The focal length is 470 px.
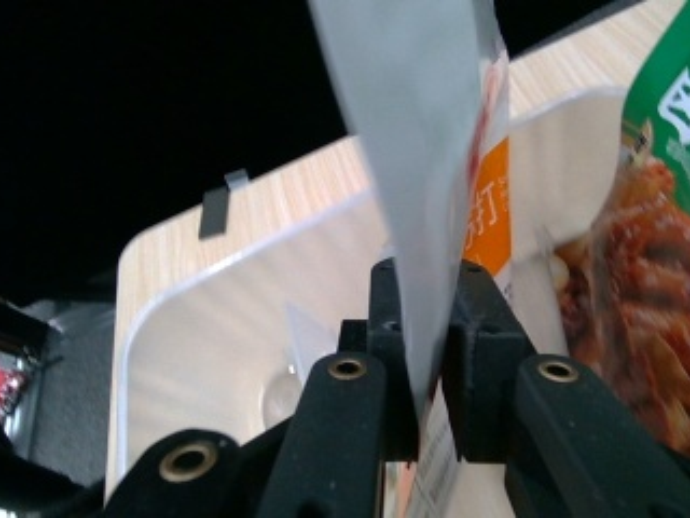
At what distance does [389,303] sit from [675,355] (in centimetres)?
10.1

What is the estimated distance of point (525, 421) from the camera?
66mm

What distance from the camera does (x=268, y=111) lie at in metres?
0.864

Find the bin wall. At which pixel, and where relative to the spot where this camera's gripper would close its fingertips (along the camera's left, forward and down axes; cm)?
(214, 324), offset (7.8, 11.3, 2.4)

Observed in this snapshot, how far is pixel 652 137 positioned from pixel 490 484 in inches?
6.28

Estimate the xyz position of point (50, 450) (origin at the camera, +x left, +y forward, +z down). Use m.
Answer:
(0.671, 1.118, 0.437)

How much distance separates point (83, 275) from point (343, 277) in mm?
1084

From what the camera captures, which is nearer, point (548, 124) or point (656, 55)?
point (656, 55)

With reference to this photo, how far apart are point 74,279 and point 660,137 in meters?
1.232

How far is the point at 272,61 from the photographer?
0.791 meters

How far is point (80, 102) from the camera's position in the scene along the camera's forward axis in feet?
2.579

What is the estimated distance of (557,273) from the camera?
24.0cm

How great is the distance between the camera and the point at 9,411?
1188 millimetres

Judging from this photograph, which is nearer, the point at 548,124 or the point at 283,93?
the point at 548,124

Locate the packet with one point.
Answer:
(430, 162)

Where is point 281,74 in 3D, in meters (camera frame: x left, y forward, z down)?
(0.107, 0.812, -0.316)

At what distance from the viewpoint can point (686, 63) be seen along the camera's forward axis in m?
0.141

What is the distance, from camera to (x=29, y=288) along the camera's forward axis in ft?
3.693

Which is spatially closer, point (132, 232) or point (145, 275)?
point (145, 275)
